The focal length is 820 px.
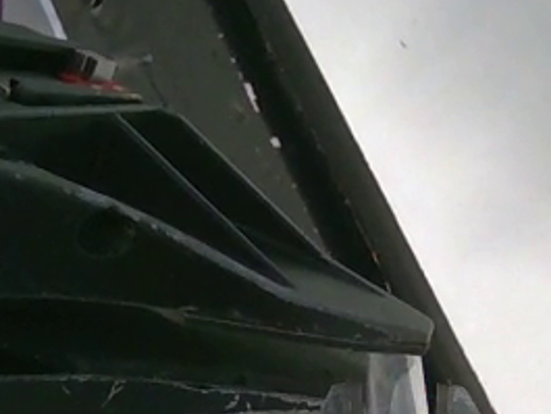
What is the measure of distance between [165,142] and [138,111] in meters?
0.013

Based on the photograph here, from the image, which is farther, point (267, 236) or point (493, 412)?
point (493, 412)

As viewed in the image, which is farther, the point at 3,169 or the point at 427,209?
the point at 427,209

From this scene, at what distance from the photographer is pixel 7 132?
13.6 cm

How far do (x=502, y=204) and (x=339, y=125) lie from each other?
0.298 feet

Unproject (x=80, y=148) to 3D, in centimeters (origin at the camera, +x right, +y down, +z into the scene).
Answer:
(-3.5, -1.0, 15.9)

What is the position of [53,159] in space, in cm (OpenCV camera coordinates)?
(-3.8, -0.8, 15.2)

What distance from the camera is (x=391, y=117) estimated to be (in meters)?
0.319

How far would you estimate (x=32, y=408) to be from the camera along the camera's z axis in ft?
0.461

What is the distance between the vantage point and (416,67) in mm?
305

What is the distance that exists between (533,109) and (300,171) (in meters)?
0.127

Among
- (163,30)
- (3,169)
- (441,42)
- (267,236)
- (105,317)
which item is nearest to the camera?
(3,169)

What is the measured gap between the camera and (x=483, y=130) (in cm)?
28.4

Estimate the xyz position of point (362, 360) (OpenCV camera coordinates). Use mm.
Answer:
(20, 35, 182)

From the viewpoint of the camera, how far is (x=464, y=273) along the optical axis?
0.299 m

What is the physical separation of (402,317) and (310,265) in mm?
23

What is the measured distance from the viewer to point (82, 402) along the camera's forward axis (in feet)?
0.478

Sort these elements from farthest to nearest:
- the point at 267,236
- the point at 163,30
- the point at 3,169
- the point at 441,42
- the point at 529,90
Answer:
the point at 163,30
the point at 441,42
the point at 529,90
the point at 267,236
the point at 3,169

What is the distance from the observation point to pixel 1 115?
0.438 ft

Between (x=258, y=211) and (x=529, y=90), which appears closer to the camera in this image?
(x=258, y=211)

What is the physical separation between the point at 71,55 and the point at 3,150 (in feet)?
0.175

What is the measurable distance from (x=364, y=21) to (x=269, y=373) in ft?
0.629

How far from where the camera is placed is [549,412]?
27.5cm
